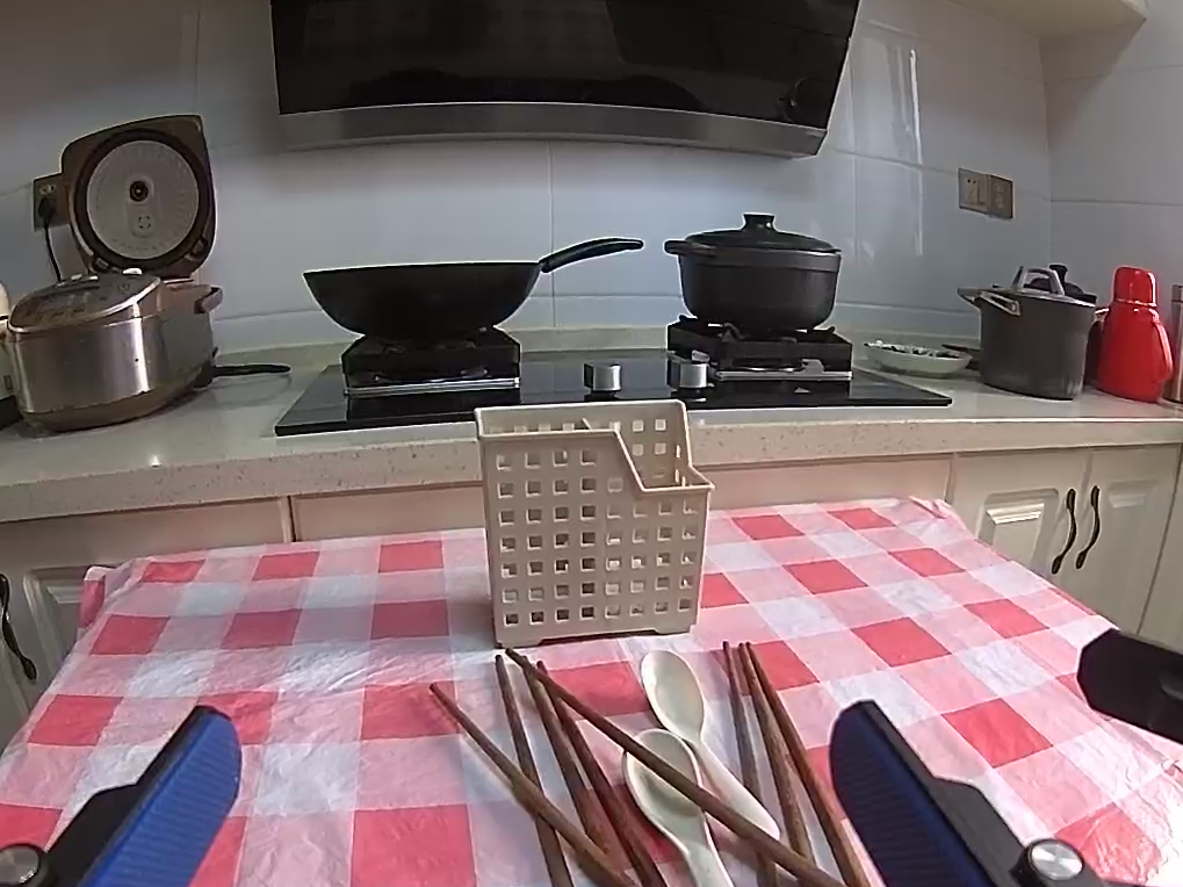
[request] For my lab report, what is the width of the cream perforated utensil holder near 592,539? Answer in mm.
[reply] Maybe 145mm.
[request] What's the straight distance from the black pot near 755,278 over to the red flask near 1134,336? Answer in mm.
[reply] I get 756mm.
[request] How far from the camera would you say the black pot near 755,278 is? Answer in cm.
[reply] I'd say 85.3cm.
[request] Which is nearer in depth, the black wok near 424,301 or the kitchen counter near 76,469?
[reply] The nearer one is the kitchen counter.
